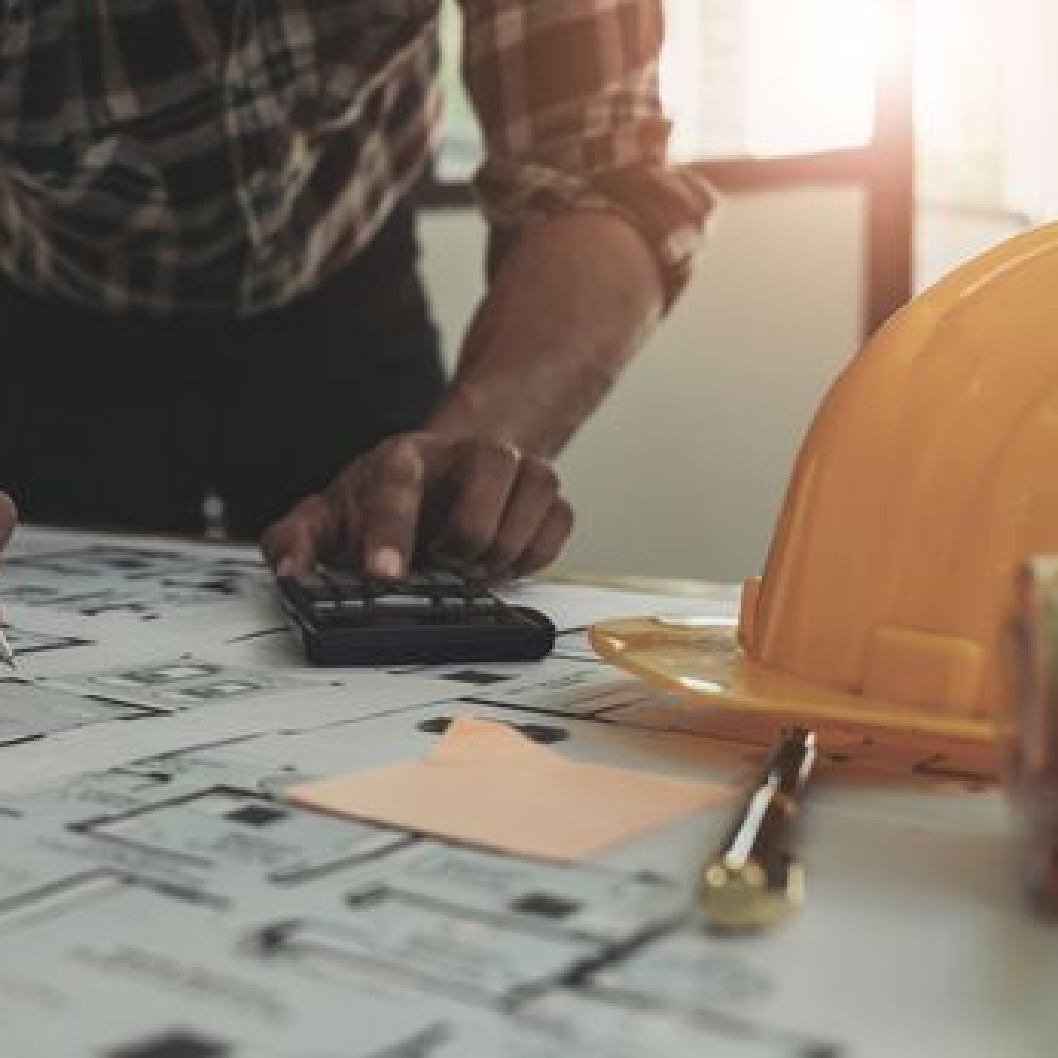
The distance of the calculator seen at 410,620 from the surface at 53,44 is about fifty-one centimetres.
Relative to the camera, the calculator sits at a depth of one hundred three centimetres.
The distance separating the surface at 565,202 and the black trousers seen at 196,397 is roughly twenty-seven centimetres.
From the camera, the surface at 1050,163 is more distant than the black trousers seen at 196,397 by sixty-six centimetres.
